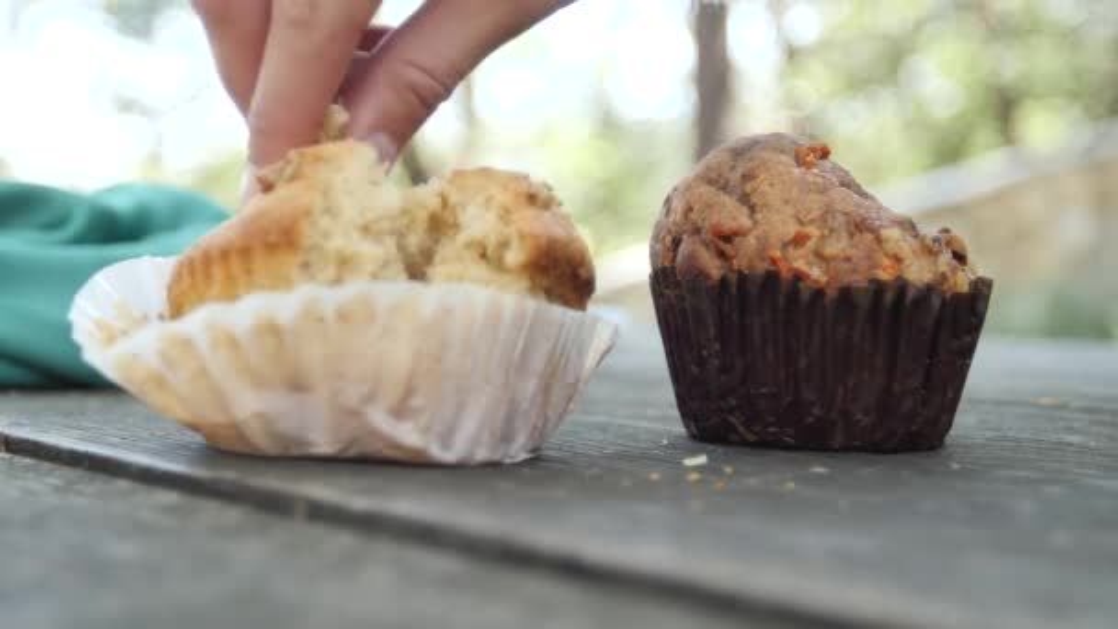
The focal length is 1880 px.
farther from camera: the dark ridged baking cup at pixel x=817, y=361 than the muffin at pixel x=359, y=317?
Yes.
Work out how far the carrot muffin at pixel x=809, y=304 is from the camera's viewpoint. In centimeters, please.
It's about 38.2 cm away.
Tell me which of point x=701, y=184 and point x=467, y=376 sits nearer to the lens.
Point x=467, y=376 is nearer the lens.
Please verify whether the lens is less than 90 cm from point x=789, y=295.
Yes.
